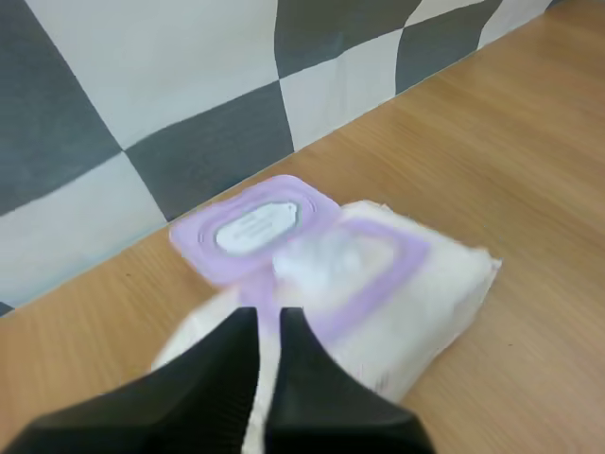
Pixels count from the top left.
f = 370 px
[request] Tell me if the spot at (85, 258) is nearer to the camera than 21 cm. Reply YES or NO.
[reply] NO
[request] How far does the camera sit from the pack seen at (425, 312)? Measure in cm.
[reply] 20.7
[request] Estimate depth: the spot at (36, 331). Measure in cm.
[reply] 30.2
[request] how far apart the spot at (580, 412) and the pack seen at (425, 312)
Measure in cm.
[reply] 13.2
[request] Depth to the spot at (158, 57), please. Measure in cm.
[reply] 27.3
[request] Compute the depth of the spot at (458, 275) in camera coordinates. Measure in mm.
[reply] 218
